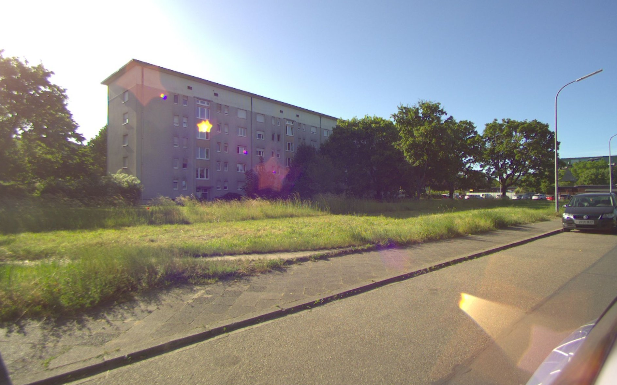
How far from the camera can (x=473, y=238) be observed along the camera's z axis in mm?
10483

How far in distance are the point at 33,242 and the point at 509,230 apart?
15.1 metres

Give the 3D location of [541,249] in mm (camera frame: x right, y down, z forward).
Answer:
(6239, 1462, 8771)

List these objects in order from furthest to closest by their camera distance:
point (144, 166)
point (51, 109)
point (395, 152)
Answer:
point (395, 152) → point (144, 166) → point (51, 109)

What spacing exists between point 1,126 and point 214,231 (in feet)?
90.6

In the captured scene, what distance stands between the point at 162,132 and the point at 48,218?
1228 inches

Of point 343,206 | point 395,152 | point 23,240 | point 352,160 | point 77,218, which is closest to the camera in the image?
point 23,240

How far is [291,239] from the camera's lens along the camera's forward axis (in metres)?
8.39

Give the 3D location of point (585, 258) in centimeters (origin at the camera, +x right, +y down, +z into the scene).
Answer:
(634, 146, 751)

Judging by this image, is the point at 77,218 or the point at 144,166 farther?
the point at 144,166

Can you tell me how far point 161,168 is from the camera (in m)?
39.5

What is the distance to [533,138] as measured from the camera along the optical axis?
162ft

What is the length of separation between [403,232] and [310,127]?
52117 millimetres

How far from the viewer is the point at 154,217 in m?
13.0

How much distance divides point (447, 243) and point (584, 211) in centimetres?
803

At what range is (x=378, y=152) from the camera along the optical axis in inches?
1858

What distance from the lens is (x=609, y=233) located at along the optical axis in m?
12.1

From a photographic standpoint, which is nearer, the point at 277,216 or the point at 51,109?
the point at 277,216

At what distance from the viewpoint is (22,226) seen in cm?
1007

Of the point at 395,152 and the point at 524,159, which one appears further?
the point at 524,159

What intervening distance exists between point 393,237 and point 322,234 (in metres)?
1.99

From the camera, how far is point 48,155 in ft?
101

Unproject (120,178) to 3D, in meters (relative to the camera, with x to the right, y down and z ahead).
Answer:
(-20.53, -1.49, 34.93)
